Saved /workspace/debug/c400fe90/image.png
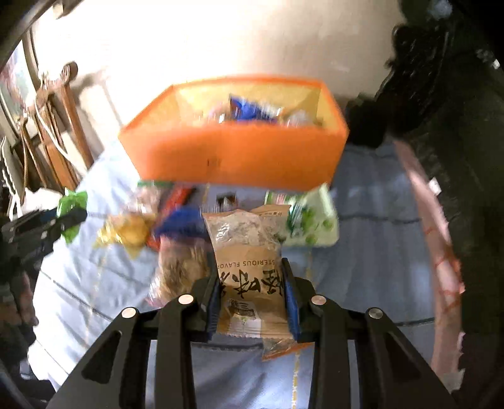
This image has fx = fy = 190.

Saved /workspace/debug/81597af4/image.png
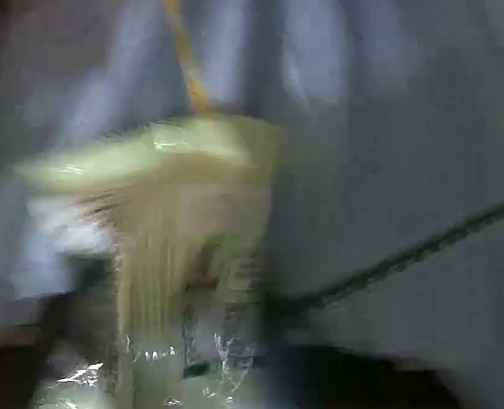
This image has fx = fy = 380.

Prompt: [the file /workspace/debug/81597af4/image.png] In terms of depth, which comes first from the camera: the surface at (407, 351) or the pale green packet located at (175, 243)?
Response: the pale green packet located at (175, 243)

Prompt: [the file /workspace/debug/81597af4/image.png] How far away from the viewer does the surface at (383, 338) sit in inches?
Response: 5.2 inches

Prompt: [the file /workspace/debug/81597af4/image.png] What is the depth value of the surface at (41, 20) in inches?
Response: 4.4 inches

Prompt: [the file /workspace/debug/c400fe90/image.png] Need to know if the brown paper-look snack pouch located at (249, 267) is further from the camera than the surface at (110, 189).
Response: nope

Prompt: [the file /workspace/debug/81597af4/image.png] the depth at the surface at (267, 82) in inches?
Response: 5.0 inches

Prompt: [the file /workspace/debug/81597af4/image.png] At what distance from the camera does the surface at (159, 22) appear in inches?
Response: 4.7 inches

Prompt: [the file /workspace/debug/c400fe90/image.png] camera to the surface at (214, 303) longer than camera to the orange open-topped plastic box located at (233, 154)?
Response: nope

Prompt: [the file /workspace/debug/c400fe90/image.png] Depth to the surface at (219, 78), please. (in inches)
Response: 13.1 inches

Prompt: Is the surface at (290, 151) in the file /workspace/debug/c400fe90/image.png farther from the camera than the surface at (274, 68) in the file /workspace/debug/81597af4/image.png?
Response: yep

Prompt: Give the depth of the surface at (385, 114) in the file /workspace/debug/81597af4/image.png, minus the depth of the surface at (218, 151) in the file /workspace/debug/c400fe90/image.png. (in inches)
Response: -4.2 inches

